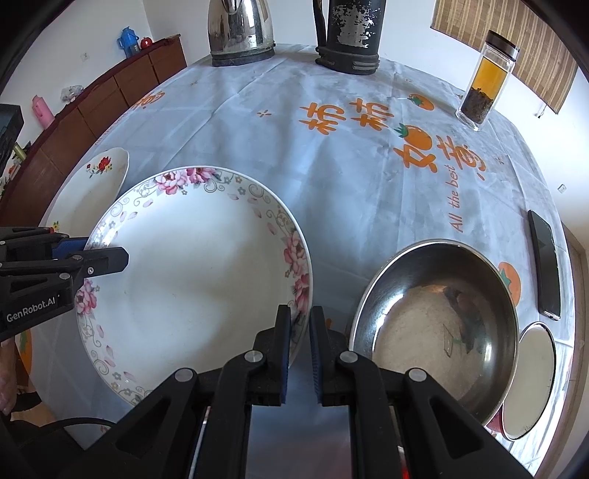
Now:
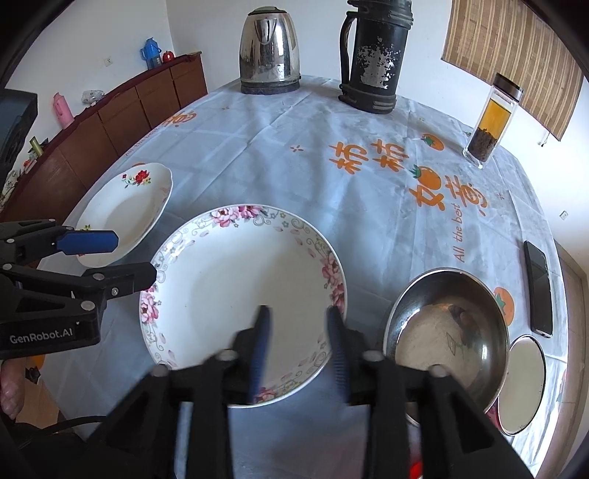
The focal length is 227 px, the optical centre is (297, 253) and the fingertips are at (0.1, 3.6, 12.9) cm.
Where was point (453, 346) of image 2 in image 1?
[449, 337]
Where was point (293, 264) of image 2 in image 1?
[250, 241]
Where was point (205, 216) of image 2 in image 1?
[148, 182]
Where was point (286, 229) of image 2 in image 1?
[242, 197]
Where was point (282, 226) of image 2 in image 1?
[238, 194]
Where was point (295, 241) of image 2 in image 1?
[253, 213]
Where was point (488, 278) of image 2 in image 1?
[491, 251]
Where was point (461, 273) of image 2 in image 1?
[459, 246]
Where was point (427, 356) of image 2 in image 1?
[417, 349]
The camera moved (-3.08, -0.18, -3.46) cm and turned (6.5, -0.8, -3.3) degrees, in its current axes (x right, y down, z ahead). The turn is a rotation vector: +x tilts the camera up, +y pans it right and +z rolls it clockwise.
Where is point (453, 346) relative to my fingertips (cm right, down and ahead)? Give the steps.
Same point in image 1: (449, 337)
Lens distortion: too large to triangulate
Depth by eye ≈ 15.0 cm
Right of the camera ≈ 13.6 cm
Down from the camera ≈ 8.1 cm
From the fingertips = (right, down, depth) - fingertips = (13.6, 8.1, 15.0) - (0.1, 3.6, 12.9) = (13.5, 4.5, 2.1) cm
Is that point where the fingertips would close? no
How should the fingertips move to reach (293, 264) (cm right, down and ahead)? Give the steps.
Same point in image 1: (250, 241)
Lens distortion: small
Without the rotation = (250, 241) rotated by (-6.5, 0.8, 3.3) degrees = (253, 264)
Parallax in x = 253 - 293 = -40 px
Pixels from centre = 253 - 297 = -44 px
Depth = (focal length · move right - pixels from centre · move ahead) / parallax = (227 · (-3.08) - (-44) · (-3.46)) / (-40) = (-699.16 - 152.24) / (-40) = -851.4 / (-40) = 21.3 cm
Right of the camera = (x - centre x) · depth / focal length = (293 - 297) · 21.3 / 227 = -0.4 cm
Down from the camera = (y - centre y) · depth / focal length = (264 - 253) · 21.3 / 227 = 1.0 cm
From the fingertips = (right, down, depth) - fingertips = (-0.4, 1.0, 21.3) - (0.1, 3.6, 12.9) = (-0.5, -2.6, 8.4) cm
Is that point where the fingertips would close? no
